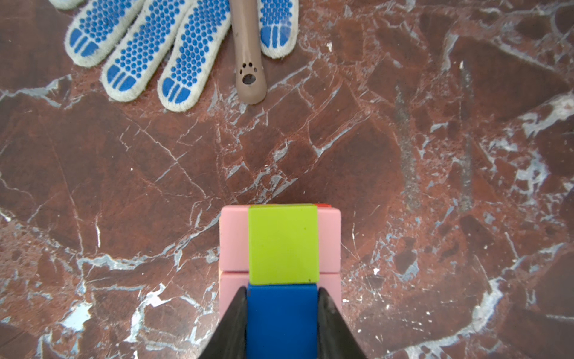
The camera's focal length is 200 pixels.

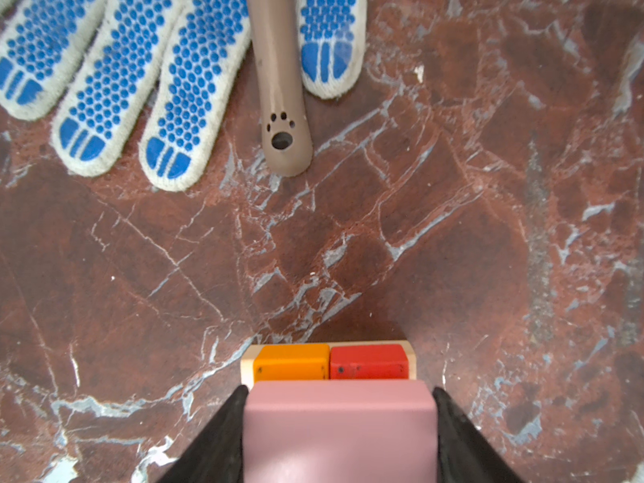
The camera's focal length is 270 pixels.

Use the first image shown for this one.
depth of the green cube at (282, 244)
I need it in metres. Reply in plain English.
By my estimate, the green cube at (282, 244) is 0.086m from the camera.
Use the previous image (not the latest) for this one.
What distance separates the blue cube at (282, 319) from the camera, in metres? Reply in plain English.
The range from the camera to the blue cube at (282, 319) is 0.083m.
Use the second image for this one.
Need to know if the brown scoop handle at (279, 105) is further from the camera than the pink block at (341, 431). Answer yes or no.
yes
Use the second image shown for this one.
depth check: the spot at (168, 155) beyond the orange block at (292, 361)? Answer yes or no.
yes
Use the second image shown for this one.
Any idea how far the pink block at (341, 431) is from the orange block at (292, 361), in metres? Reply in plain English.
The estimated distance from the orange block at (292, 361) to the pink block at (341, 431) is 0.029m.
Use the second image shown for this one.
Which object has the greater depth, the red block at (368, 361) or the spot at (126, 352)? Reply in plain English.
Depth comparison of the red block at (368, 361) and the spot at (126, 352): the farther is the spot at (126, 352).
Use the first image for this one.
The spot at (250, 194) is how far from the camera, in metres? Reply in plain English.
The camera depth at the spot at (250, 194) is 0.145m.
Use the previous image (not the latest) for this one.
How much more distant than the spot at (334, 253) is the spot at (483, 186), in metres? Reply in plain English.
Along the optical axis, the spot at (483, 186) is offset behind the spot at (334, 253) by 0.051m.
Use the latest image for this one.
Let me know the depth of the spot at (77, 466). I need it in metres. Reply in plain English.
The distance between the lens and the spot at (77, 466) is 0.144m.
